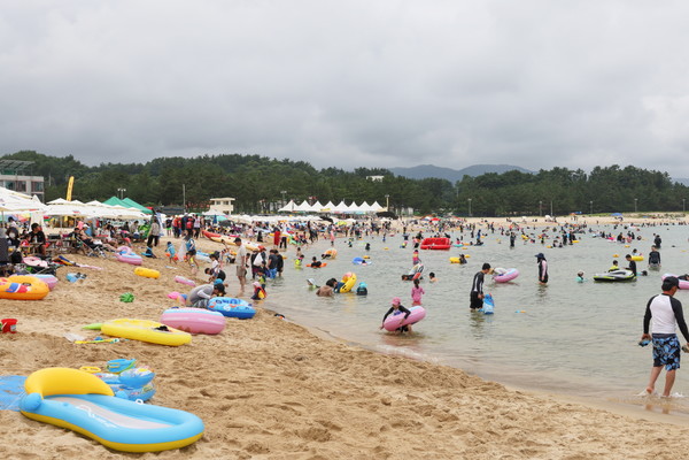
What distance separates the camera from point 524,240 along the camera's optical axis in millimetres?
61906

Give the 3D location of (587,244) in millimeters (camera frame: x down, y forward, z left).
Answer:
(1436, 55844, -24306)

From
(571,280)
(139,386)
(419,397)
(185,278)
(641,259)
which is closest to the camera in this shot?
(139,386)

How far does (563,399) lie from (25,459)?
21.9 ft

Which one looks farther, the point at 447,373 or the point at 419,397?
the point at 447,373

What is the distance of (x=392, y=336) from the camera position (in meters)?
12.5

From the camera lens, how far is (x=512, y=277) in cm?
2398

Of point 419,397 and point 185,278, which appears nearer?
point 419,397

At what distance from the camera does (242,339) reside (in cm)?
968

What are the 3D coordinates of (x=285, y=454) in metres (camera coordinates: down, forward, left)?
(1.84, 4.56, 0.48)

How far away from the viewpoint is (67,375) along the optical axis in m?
4.88

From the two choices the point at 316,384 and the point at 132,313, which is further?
the point at 132,313

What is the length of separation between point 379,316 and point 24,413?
1115cm

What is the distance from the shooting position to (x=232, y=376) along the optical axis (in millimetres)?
6703

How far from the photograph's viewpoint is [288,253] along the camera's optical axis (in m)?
39.5

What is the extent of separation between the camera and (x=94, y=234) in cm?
2517

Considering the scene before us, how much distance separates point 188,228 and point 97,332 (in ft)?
59.1

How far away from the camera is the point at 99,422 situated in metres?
4.32

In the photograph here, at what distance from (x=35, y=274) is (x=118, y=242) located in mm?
13946

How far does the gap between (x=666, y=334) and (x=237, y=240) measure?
1068 cm

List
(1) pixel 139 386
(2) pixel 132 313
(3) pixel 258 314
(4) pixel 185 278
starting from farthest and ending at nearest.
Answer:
(4) pixel 185 278 > (3) pixel 258 314 > (2) pixel 132 313 > (1) pixel 139 386

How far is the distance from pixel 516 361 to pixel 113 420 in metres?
7.82

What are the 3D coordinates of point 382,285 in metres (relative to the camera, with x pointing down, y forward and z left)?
(2.28, 22.81, -1.57)
